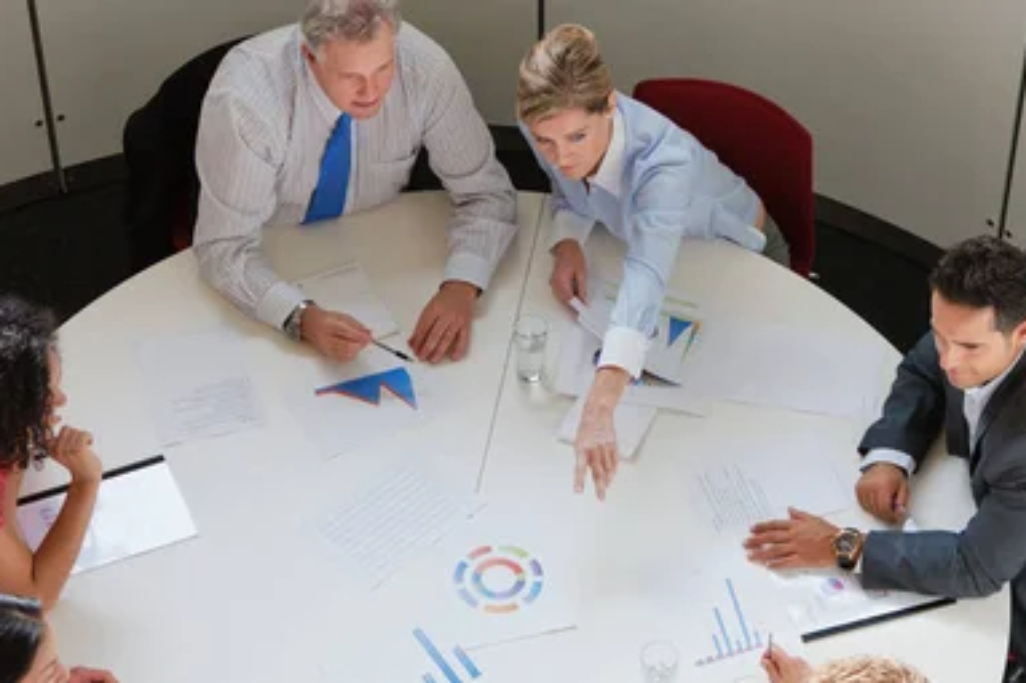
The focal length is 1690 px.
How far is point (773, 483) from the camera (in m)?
3.33
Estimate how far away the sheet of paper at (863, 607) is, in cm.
312.1
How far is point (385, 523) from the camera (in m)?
3.24
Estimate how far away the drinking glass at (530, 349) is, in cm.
347.0
